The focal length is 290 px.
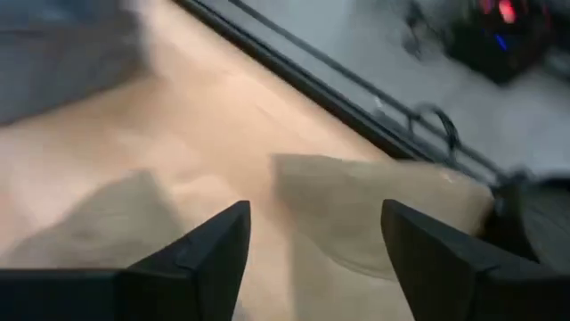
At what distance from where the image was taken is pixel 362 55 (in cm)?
193.6

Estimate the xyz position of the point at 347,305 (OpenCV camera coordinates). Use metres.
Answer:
(0.053, 0.123, 0.245)

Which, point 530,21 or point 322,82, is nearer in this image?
point 322,82

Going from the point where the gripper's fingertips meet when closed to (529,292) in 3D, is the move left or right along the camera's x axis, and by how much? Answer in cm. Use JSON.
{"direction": "right", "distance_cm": 3.0}

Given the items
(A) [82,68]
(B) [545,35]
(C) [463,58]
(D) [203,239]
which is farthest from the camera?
(C) [463,58]

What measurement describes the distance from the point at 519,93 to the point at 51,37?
253.5 cm

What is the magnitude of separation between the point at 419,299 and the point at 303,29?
2.139m

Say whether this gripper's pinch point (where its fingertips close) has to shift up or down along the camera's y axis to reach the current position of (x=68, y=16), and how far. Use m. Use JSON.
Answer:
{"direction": "up", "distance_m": 0.143}

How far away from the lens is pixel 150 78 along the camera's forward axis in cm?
35.8

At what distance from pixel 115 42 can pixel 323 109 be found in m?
0.245

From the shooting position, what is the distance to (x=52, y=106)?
30.6 centimetres

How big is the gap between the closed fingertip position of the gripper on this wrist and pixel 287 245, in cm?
16.9

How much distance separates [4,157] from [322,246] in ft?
1.044

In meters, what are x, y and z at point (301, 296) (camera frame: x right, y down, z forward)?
(0.013, 0.115, 0.244)

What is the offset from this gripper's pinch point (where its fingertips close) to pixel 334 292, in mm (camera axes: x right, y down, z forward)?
(32, 95, 141)

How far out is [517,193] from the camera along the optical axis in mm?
226

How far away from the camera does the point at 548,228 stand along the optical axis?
0.669 feet

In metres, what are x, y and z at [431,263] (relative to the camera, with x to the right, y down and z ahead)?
(0.037, 0.026, 0.073)

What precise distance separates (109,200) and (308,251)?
0.629 feet

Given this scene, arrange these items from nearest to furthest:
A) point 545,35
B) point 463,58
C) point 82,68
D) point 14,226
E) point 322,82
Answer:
1. point 14,226
2. point 82,68
3. point 322,82
4. point 545,35
5. point 463,58

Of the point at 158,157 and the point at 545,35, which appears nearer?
the point at 158,157

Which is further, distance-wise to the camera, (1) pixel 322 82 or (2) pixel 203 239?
(1) pixel 322 82

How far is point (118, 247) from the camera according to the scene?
245 millimetres

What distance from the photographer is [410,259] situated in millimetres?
84

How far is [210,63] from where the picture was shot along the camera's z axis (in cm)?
38.7

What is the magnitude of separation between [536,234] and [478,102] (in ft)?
6.597

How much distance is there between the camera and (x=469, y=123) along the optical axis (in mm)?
1722
